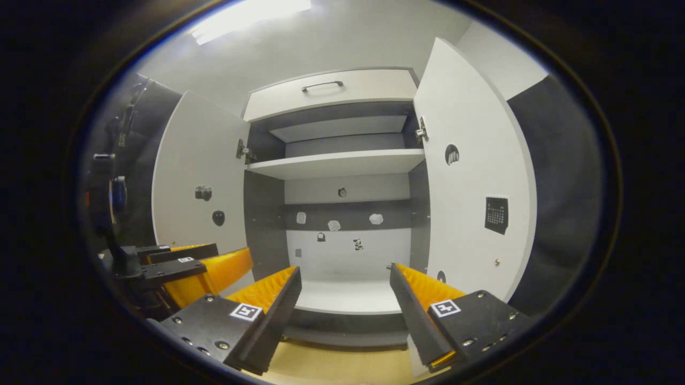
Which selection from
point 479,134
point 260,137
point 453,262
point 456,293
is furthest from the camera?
point 260,137

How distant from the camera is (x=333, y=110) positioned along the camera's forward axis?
1.275 ft

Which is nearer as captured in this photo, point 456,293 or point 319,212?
point 456,293

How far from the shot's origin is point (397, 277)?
125mm

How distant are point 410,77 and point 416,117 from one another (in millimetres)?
139

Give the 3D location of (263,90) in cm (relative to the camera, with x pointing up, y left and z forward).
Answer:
(36.6, 24.4, 38.5)

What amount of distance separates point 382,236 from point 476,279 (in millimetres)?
502

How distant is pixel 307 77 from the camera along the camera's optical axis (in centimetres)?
36.6

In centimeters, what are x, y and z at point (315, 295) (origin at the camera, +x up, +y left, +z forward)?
(-42.4, 10.7, 54.4)

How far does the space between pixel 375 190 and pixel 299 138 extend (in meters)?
0.357

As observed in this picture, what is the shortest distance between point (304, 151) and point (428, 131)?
1.511 ft

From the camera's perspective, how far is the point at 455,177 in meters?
0.215

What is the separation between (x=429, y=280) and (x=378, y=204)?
1.754 feet

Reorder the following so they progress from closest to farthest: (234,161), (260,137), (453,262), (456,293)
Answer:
(456,293), (453,262), (234,161), (260,137)

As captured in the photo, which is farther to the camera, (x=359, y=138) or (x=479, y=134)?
(x=359, y=138)

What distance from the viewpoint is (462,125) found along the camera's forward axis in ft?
0.551

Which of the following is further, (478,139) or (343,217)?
(343,217)

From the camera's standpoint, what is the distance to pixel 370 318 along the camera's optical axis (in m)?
0.448

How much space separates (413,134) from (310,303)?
70.7cm

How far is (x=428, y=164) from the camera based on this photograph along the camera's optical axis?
32.1cm

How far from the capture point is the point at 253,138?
0.421m

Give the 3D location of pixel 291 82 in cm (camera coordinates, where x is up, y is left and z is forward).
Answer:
(36.9, 14.9, 37.0)

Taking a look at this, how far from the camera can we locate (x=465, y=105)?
5.68 inches
